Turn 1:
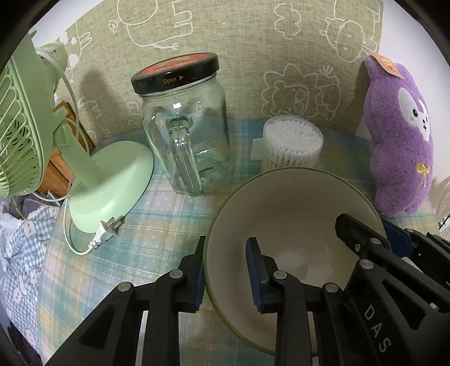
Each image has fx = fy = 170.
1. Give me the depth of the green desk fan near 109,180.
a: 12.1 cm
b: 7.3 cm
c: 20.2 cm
c
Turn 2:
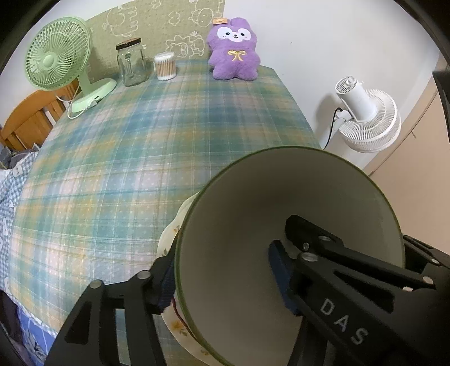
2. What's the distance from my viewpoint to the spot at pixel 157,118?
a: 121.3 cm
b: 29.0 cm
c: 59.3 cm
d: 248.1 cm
b
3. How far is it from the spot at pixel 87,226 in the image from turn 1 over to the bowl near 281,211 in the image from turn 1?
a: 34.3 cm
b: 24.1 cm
b
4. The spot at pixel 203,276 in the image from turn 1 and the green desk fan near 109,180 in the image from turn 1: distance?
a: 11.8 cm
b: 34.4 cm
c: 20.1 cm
c
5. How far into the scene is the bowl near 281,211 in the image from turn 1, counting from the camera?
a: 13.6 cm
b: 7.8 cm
a
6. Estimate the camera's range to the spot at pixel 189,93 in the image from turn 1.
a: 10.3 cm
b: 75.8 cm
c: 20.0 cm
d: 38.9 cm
a
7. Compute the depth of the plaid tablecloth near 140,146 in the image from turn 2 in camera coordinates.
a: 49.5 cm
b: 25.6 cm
b
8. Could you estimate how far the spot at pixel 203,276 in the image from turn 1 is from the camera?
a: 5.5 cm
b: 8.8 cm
b
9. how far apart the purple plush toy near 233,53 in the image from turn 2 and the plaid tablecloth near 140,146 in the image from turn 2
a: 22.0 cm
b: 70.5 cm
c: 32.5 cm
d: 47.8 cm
c
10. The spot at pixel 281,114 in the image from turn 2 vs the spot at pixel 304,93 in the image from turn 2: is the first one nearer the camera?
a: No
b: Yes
b
